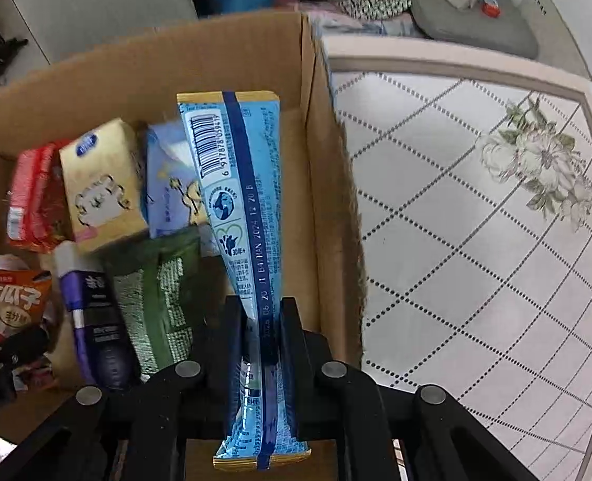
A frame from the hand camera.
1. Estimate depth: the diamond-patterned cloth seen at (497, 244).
~25.4 cm
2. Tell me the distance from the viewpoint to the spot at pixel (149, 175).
~21.3 cm
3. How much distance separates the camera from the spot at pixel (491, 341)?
~24.6 cm
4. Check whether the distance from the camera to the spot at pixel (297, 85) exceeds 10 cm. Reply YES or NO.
YES
